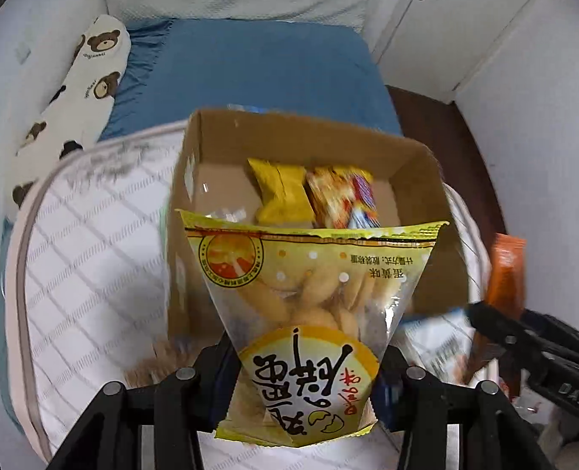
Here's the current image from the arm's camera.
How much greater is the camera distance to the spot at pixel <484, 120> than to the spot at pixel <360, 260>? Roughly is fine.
137 cm

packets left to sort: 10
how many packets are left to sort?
There are 10 packets left to sort.

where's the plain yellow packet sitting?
It's inside the open cardboard box.

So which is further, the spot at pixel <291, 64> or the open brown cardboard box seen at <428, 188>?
the spot at pixel <291, 64>

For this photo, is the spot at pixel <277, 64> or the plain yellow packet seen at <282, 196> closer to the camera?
the plain yellow packet seen at <282, 196>

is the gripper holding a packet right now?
yes, a snack-style packet

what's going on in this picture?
A black gripper is holding a clear and yellow snack-style packet in front of an open cardboard box with more packets in it, with a blue sheet behind.

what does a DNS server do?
turns domain names into IP addresses

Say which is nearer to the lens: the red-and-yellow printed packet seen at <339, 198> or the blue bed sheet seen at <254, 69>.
the red-and-yellow printed packet

